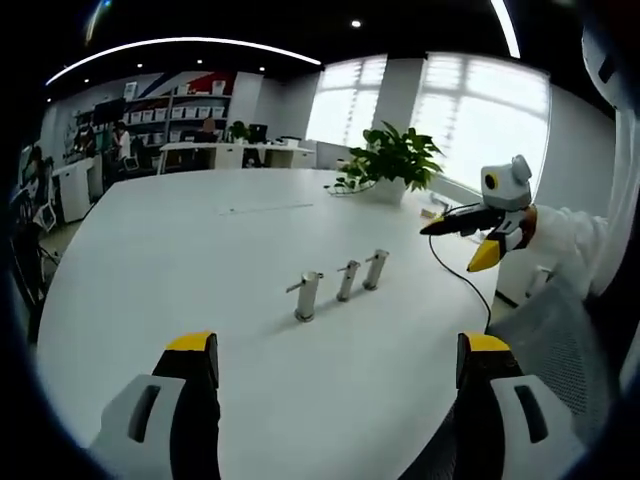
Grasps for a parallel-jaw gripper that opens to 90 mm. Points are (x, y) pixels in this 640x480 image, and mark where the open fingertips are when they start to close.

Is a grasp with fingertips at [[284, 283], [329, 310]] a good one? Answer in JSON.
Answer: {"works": true}

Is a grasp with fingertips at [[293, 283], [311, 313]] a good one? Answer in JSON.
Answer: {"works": true}

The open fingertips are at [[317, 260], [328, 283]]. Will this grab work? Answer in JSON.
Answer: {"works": false, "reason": "misses"}

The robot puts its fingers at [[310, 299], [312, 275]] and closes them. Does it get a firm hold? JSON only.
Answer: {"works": false, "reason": "misses"}

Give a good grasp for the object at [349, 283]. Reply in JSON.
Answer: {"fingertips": [[327, 280], [367, 280]]}

